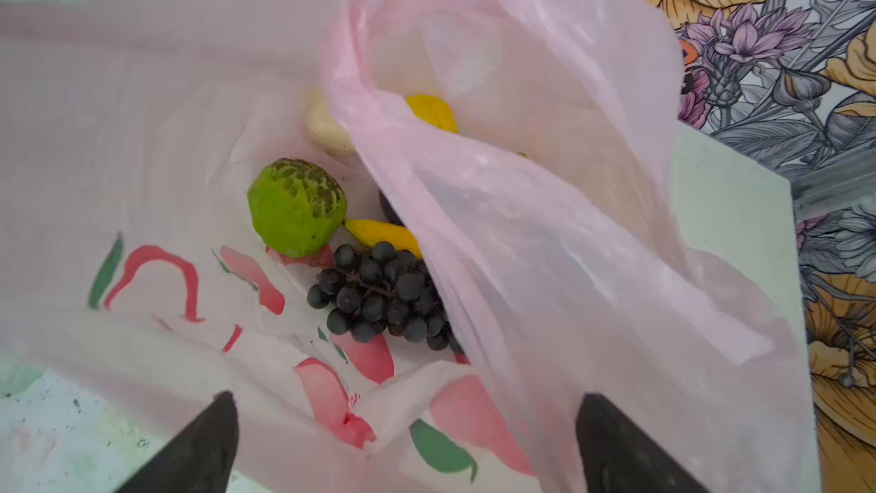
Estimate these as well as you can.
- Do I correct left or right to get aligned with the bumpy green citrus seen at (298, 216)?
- left
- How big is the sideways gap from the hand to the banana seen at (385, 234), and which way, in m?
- left 0.016 metres
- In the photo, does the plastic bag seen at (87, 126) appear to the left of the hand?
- yes
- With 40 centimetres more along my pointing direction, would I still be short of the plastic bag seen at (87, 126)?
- no
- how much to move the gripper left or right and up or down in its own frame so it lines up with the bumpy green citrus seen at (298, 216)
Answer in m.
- left 0.079 metres / down 0.046 metres
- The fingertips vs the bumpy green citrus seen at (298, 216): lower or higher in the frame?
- lower
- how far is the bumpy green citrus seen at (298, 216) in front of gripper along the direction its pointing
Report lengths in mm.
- 181 millimetres
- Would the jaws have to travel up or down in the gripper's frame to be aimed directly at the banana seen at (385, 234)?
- down
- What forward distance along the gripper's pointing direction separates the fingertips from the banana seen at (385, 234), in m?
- 0.206 metres
